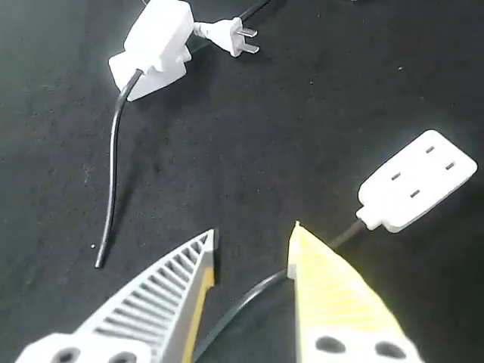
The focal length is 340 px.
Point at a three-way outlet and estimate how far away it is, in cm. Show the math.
Pixel: (418, 181)
Endpoints: (362, 221), (457, 147)
Size in the image = sqrt((457 - 362)^2 + (221 - 147)^2) = 120 px
Actual size ≈ 5.2 cm
Distance from the camera = focal length * actual size / size in the image = 340 * 5.2 / 120 = 14.7 cm
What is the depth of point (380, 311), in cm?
8.5
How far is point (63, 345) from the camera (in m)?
0.073
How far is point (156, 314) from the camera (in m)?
0.086
